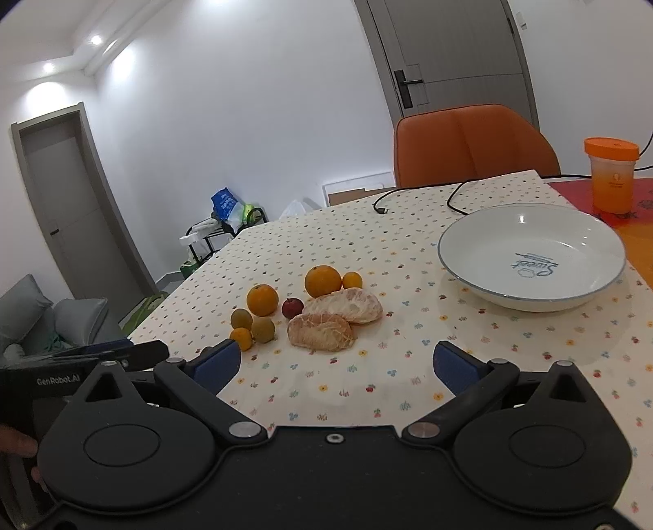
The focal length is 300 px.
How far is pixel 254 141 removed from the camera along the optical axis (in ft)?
6.193

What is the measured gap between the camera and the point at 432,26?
4.119ft

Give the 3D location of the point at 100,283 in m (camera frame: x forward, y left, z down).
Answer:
(2.115, 2.086, 0.113)

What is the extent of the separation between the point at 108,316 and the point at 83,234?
4.069ft

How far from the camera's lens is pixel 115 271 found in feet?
7.473

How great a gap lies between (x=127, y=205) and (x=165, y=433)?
3.095 meters

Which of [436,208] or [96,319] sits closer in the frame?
[436,208]

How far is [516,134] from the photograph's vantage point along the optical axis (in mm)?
662

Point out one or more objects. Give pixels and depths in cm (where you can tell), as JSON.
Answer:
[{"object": "orange-lidded jar", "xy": [610, 175]}, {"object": "empty white bowl", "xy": [531, 255], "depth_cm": 29.8}]

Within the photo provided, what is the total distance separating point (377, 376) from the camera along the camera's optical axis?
9.24 inches

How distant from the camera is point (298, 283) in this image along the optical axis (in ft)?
1.363

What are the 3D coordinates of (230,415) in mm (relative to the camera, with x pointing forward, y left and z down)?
(61, 24, 33)

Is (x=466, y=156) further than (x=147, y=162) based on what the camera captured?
No

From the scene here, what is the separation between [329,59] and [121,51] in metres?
1.956

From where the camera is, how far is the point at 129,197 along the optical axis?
2.377 metres

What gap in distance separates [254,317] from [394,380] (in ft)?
0.674

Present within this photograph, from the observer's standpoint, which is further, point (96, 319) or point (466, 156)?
point (96, 319)

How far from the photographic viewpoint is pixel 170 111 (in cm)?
187.9
